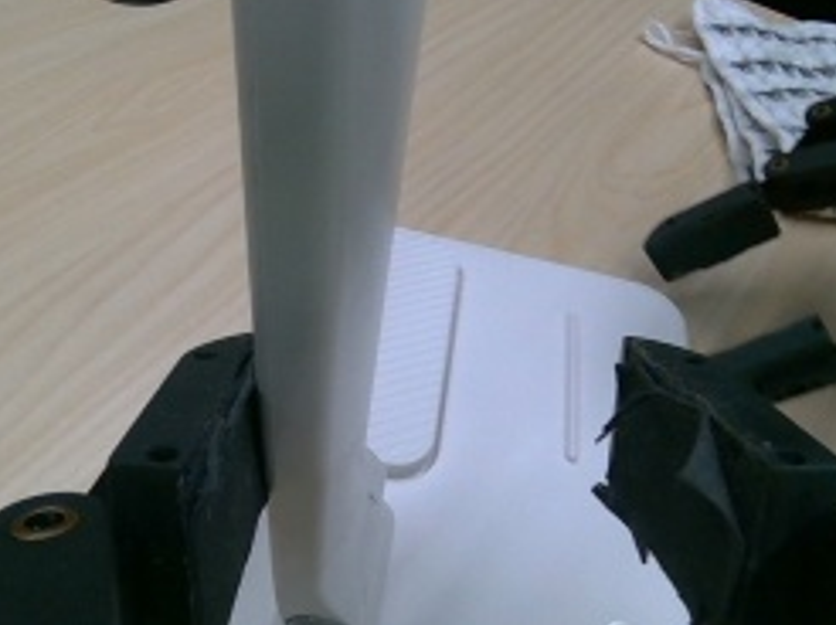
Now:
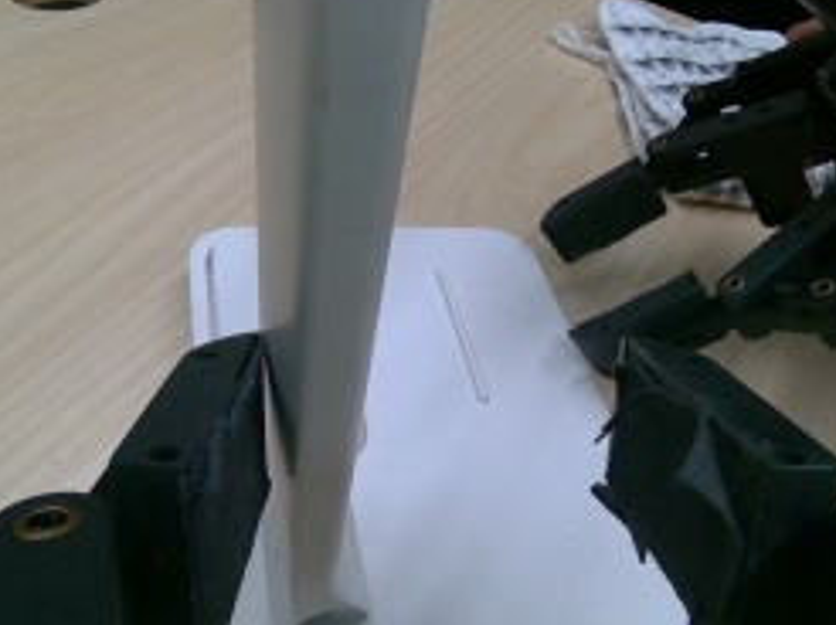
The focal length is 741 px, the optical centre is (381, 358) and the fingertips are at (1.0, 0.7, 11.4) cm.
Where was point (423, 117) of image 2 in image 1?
[508, 122]
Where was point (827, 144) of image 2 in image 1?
out of view
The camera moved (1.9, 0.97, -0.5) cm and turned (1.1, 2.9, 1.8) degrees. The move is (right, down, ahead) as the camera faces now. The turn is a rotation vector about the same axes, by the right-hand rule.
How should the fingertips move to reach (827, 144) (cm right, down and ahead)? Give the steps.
Same point in image 1: out of view, so can't triangulate
Depth by eye ≈ 21.9 cm
Right of the camera = (x - centre x) × depth / focal length = (827 - 381) × 21.9 / 741 = 13.2 cm
Down from the camera = (y - centre y) × depth / focal length = (144 - 358) × 21.9 / 741 = -6.3 cm
Offset = (right, down, depth) - fingertips = (13.2, -6.3, 21.9) - (1.0, 0.7, 11.4) = (12.2, -7.0, 10.5) cm
Would closing now pinch that exact spot? no
